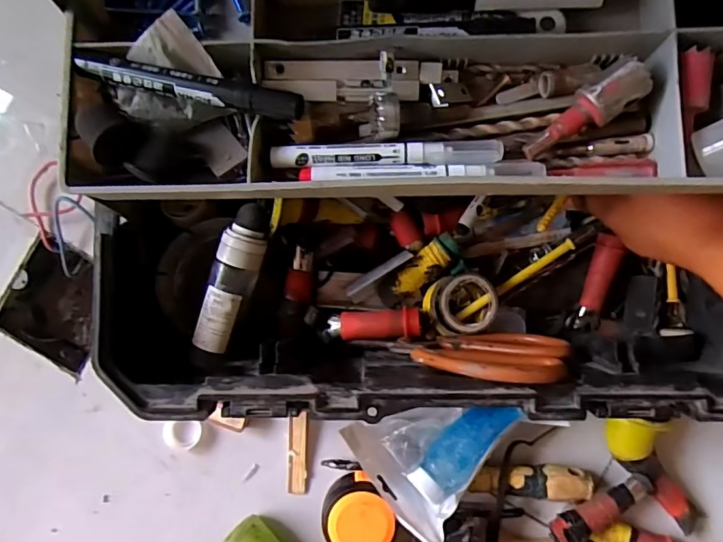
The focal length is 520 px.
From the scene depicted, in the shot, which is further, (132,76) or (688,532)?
(688,532)

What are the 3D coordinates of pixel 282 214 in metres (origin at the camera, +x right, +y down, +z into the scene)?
(-0.060, -0.043, 0.388)

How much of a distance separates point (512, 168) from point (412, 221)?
175mm

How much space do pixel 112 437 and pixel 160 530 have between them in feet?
0.318

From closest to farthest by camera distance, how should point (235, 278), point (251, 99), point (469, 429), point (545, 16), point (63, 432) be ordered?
1. point (251, 99)
2. point (545, 16)
3. point (235, 278)
4. point (469, 429)
5. point (63, 432)

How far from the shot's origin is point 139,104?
28.1 centimetres

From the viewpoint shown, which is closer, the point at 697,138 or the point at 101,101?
the point at 697,138

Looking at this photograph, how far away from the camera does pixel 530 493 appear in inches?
17.22

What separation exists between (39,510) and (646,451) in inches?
21.76

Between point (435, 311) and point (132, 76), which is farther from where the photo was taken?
point (435, 311)

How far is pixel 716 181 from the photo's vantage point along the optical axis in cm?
26.8

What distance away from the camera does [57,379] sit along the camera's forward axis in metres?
0.485

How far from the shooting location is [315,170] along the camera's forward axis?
0.917ft

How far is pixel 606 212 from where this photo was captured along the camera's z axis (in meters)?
0.377

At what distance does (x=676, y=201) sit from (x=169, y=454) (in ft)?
1.519

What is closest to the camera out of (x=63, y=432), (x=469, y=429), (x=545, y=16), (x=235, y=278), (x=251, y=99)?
(x=251, y=99)

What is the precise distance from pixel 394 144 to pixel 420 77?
0.044 meters

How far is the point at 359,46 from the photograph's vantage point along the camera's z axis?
0.919ft

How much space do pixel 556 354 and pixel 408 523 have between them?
180 millimetres

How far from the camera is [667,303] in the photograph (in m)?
0.456

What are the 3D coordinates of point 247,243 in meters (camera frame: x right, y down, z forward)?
(-0.086, -0.021, 0.387)

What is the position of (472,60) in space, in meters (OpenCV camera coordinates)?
(0.063, -0.119, 0.290)

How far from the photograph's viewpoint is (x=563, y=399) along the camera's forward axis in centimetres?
33.9
